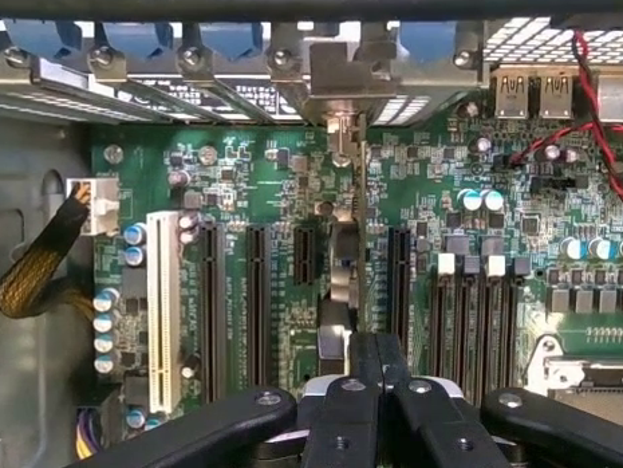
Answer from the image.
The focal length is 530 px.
- farther from camera: the point at x=150, y=56 or the point at x=158, y=352?
- The point at x=158, y=352
- If I'm looking through this camera, how far away is the point at x=121, y=40? Roughly is fine.
- 11 cm
- Range to the point at x=452, y=419? Roughly is fine.
- 10 cm
- Estimate, in the real 3D scene, the distance from the point at x=489, y=342 to the point at x=290, y=439. Roughly is fine.
- 15 cm
- Which of these two is further from the camera: the point at x=290, y=439, the point at x=181, y=164?
- The point at x=181, y=164
- Depth estimate for the point at x=489, y=342, please. Roughly is fine.
- 23 cm
- I'm wondering how far the point at x=150, y=56 is from the point at x=452, y=419. Roughly is fine.
- 10 cm
